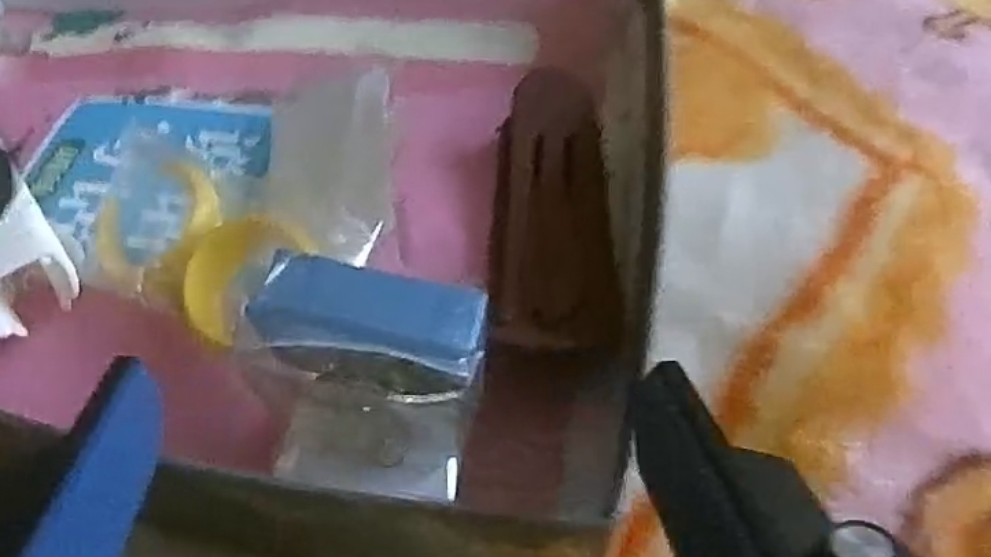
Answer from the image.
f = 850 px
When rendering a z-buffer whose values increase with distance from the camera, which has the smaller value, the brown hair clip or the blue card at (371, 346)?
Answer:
the blue card
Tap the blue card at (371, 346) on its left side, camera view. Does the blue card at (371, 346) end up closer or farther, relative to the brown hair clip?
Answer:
closer
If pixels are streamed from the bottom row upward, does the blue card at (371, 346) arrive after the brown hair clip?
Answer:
no
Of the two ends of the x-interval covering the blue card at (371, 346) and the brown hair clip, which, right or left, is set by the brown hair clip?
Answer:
right
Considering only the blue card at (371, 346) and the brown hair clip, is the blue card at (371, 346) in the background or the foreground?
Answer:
the foreground
